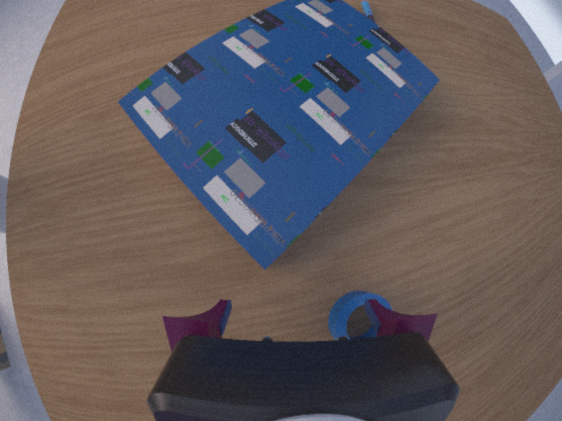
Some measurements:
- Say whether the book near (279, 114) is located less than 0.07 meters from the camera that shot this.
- no
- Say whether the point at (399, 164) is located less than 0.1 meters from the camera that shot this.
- no
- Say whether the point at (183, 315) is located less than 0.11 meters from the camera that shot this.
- no
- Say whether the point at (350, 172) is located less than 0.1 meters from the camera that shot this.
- no
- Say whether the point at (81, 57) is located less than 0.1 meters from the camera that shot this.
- no
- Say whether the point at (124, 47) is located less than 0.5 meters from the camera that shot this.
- yes
